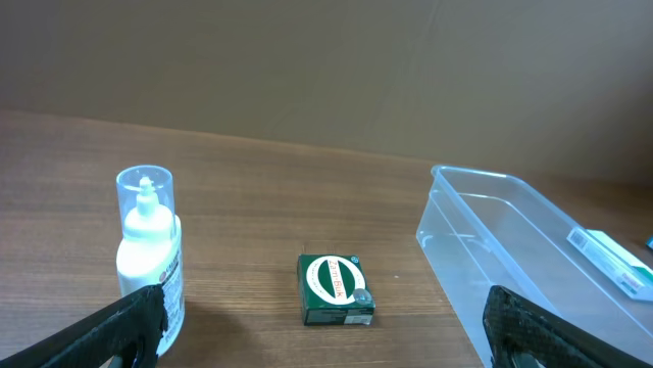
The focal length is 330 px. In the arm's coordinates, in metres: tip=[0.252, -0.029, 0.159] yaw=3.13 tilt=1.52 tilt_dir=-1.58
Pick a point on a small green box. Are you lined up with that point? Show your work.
Small green box: pixel (337, 301)
Spot straight below the gripper: below the image
Error right in the image ≈ 0.028 m
Error up in the image ≈ 0.135 m
Image right, in the arm's axes = (cos(yaw), sin(yaw)) = (cos(3.13), sin(3.13)) = (-1.000, 0.012)
Image up, in the arm's axes = (-sin(yaw), cos(yaw)) = (-0.012, -1.000)
Move = error right * image right + error up * image up = 0.028 * (-1.000, 0.012) + 0.135 * (-0.012, -1.000) = (-0.030, -0.135) m
New position = tip + move = (0.252, -0.029) + (-0.030, -0.135) = (0.222, -0.164) m
Distance to move = sqrt((-0.030)^2 + (-0.135)^2) = 0.138 m
Lined up (within 0.02 m)? 0.138 >= 0.02, so no
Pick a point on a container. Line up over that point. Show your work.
Container: pixel (522, 230)
Spot straight below the gripper: below the image
Error right in the image ≈ 0.263 m
Error up in the image ≈ 0.266 m
Image right, in the arm's axes = (cos(yaw), sin(yaw)) = (cos(3.13), sin(3.13)) = (-1.000, 0.012)
Image up, in the arm's axes = (-sin(yaw), cos(yaw)) = (-0.012, -1.000)
Move = error right * image right + error up * image up = 0.263 * (-1.000, 0.012) + 0.266 * (-0.012, -1.000) = (-0.266, -0.263) m
New position = tip + move = (0.252, -0.029) + (-0.266, -0.263) = (-0.014, -0.292) m
Distance to move = sqrt((-0.266)^2 + (-0.263)^2) = 0.374 m
Lined up before moving (within 0.02 m)? 0.374 >= 0.02, so no
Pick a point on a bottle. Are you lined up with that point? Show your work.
Bottle: pixel (150, 257)
Spot straight below the gripper: below the image
Error right in the image ≈ -0.097 m
Error up in the image ≈ 0.082 m
Image right, in the arm's axes = (cos(yaw), sin(yaw)) = (cos(3.13), sin(3.13)) = (-1.000, 0.012)
Image up, in the arm's axes = (-sin(yaw), cos(yaw)) = (-0.012, -1.000)
Move = error right * image right + error up * image up = -0.097 * (-1.000, 0.012) + 0.082 * (-0.012, -1.000) = (0.096, -0.083) m
New position = tip + move = (0.252, -0.029) + (0.096, -0.083) = (0.348, -0.112) m
Distance to move = sqrt(0.096^2 + (-0.083)^2) = 0.127 m
Lined up (within 0.02 m)? 0.127 >= 0.02, so no
